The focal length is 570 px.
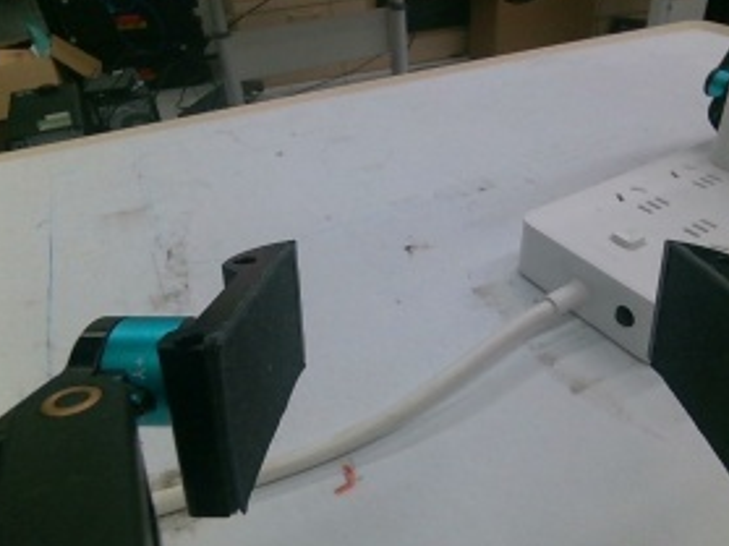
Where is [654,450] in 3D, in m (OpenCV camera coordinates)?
(0.100, 0.061, 0.185)

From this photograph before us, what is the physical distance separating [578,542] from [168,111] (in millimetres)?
2529

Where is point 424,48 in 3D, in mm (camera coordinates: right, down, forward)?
(286, -1053, 2638)

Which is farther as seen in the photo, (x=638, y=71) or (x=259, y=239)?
(x=638, y=71)

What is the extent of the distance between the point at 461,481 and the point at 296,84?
95.36 inches

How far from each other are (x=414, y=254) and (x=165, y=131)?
266 mm

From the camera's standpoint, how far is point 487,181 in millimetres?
350

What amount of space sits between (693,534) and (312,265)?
202 millimetres

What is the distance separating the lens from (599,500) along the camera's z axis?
17.4cm

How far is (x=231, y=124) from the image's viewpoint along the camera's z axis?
0.461 meters

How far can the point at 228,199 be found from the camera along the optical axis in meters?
0.360

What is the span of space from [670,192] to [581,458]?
150 millimetres

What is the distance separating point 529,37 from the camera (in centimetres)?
250.7

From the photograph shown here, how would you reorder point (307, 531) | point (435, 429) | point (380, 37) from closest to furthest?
point (307, 531) → point (435, 429) → point (380, 37)

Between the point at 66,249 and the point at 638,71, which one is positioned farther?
the point at 638,71

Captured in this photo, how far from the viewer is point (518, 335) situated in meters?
0.221

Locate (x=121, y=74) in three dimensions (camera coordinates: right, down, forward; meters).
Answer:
(-0.689, -0.570, 1.708)

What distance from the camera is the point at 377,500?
185mm

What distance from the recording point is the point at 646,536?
0.163m

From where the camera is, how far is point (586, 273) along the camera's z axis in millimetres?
227

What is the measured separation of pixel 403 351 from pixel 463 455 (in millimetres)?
57

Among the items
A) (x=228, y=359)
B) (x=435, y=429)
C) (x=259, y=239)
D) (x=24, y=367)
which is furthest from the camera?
(x=259, y=239)

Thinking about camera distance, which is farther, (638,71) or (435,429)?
(638,71)
